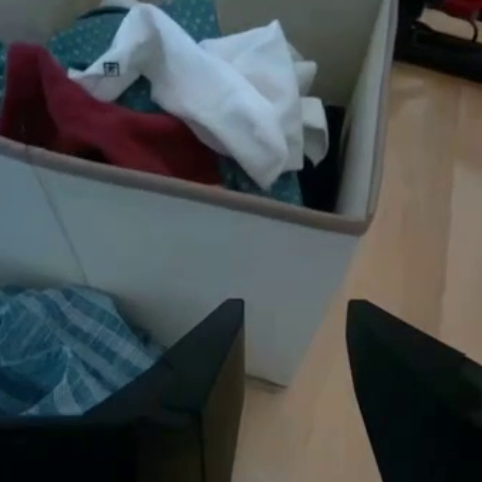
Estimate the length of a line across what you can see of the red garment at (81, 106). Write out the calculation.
Physical size ≈ 9.7 cm
Endpoints: (6, 88), (194, 135)
Size in pixels = sqrt((194 - 6)^2 + (135 - 88)^2) = 194 px
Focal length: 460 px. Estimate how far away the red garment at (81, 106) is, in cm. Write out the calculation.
Distance from the camera = focal length * physical size / size in pixels = 460 * 9.7 / 194 = 23.0 cm
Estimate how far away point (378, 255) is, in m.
0.434
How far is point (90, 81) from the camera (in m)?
0.246
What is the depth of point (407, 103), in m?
0.589
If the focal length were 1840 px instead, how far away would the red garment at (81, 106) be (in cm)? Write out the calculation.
Distance from the camera = focal length * physical size / size in pixels = 1840 * 9.7 / 194 = 92.0 cm
